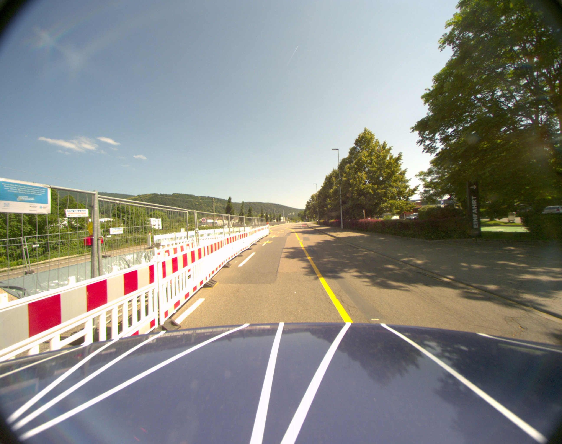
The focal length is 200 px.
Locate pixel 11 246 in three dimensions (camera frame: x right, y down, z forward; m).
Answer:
(-18.89, 1.54, 13.79)

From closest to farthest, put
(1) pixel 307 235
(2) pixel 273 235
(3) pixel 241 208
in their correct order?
(1) pixel 307 235, (2) pixel 273 235, (3) pixel 241 208

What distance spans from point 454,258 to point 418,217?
1467cm

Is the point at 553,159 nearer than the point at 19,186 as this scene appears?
Yes

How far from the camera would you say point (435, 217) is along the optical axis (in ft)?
34.9

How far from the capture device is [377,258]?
27.5 ft

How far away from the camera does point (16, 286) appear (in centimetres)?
936

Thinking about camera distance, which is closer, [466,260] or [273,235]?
[466,260]

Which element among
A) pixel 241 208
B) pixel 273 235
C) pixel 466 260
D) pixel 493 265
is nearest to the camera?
pixel 493 265

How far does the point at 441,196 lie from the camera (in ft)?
83.4

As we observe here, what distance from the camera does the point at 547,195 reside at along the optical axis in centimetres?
902

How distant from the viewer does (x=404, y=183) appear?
23098 millimetres

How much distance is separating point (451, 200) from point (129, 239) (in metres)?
36.1

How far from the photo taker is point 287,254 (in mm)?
9856

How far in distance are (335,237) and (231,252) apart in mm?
10536

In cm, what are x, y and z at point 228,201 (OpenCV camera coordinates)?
(-912, -393, 3362)

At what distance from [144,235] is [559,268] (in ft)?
88.8

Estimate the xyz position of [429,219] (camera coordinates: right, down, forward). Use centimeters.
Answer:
(805, -24, 1077)

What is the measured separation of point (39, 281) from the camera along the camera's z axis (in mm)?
10038

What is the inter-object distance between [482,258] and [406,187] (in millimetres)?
18525

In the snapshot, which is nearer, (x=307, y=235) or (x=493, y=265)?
(x=493, y=265)

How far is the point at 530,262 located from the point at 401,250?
385 centimetres

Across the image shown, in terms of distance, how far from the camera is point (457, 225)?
9.38 meters
